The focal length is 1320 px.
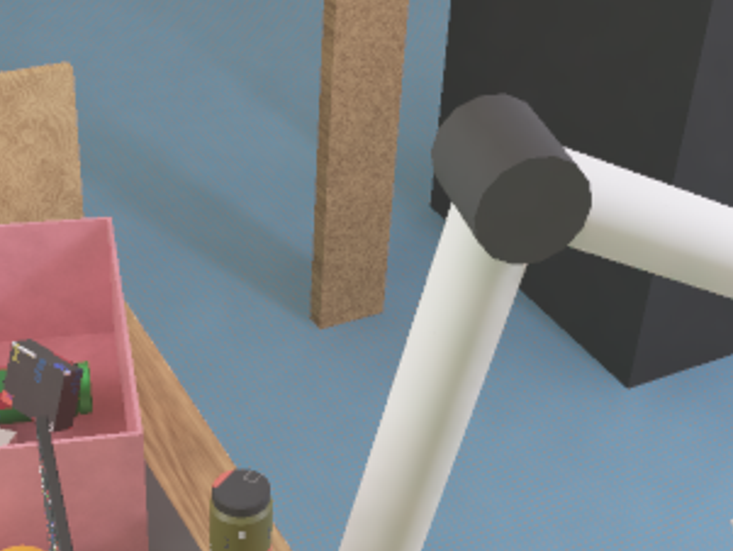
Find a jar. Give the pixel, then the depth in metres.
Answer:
[239, 532], 1.265 metres

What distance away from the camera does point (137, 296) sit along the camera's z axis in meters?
2.928

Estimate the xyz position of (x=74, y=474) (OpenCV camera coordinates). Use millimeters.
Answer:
(-281, 191, 1268)

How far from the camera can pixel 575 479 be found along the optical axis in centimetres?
251.6

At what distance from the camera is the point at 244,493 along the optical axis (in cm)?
126.6

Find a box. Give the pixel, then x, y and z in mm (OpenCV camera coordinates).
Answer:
(42,383), at (-346, 117, 1411)

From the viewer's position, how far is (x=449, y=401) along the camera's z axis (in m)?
0.890

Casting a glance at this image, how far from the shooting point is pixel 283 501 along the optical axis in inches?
95.25

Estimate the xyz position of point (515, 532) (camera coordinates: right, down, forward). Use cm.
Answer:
(26.9, 46.6, 238.7)

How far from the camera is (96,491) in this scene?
4.221 ft

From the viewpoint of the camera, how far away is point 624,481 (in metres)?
2.519

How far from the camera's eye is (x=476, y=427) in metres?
2.624
